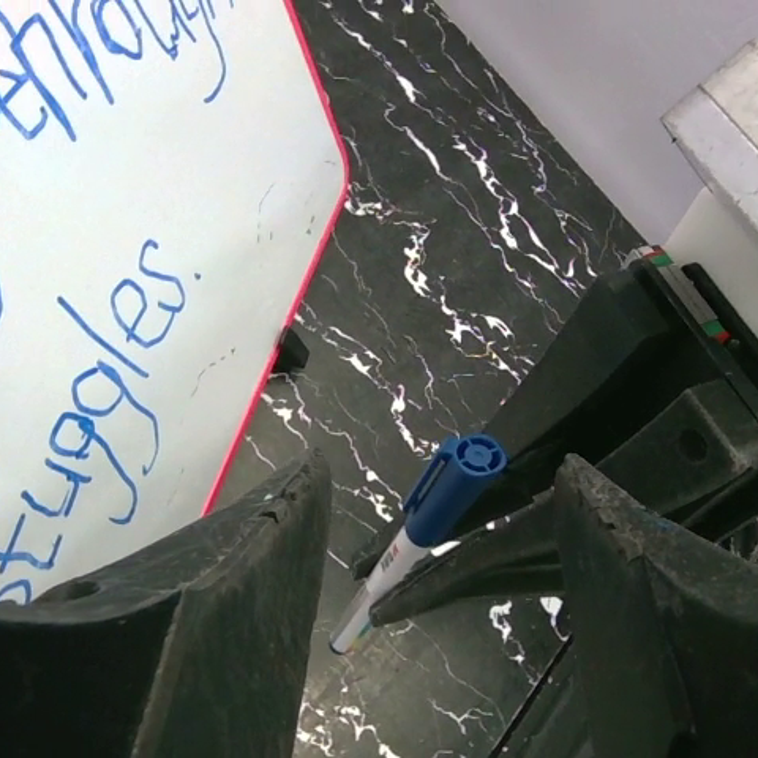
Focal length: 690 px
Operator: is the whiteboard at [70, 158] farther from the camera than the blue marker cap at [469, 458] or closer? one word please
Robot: farther
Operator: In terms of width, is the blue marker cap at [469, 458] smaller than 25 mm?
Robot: yes
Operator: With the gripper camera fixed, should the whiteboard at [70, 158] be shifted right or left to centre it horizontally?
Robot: right
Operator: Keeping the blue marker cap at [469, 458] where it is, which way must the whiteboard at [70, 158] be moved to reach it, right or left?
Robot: right
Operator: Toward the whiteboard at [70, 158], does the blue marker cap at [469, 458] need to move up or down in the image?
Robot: up
